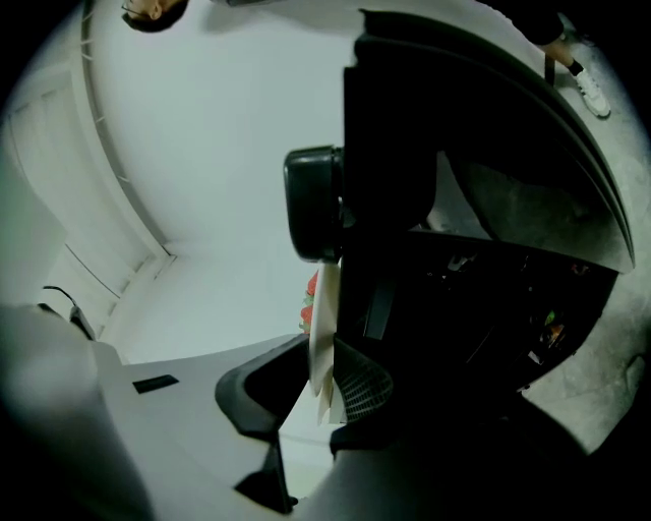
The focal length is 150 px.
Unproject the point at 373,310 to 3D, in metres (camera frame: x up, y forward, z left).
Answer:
(-0.037, 0.104, -0.035)

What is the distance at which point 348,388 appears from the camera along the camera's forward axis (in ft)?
0.262

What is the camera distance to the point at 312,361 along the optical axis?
9.3 cm

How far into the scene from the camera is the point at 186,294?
3.026 ft

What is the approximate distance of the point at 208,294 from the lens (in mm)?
904

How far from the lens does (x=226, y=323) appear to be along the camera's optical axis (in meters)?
0.767

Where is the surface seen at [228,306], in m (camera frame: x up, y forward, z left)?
(-0.296, 0.833, 0.593)

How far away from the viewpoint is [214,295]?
894mm

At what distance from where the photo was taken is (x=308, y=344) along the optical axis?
0.311 ft

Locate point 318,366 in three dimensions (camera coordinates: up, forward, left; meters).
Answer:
(-0.078, 0.097, 0.004)

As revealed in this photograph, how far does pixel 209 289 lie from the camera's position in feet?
3.048

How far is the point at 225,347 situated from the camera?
676 mm
